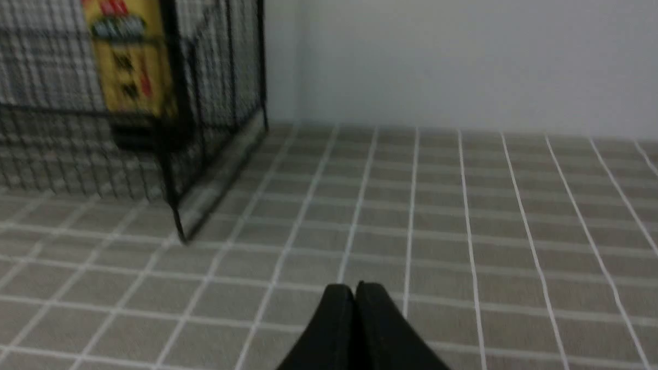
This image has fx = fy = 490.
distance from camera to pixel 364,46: 54.9cm
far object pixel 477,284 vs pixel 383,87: pixel 383,87
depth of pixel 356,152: 58.6cm
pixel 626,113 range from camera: 54.8cm
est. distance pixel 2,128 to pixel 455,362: 62.9cm
